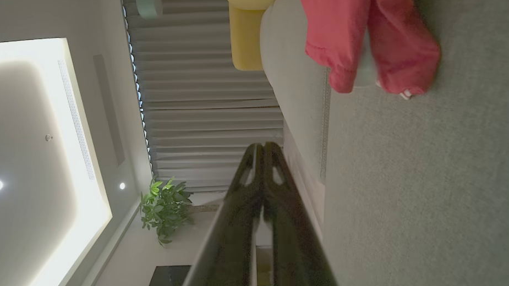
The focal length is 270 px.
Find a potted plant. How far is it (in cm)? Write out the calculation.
Location: (165, 203)
Opposite edges: (164, 185), (168, 243)
Apparent size = sqrt((168 - 164)^2 + (243 - 185)^2) = 58 px
Real size ≈ 71.3 cm
Depth = focal length * real size / apparent size = 270 * 71.3 / 58 = 331.9 cm
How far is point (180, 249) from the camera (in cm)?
318.7
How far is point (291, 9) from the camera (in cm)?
76.7
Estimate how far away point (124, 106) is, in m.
3.690
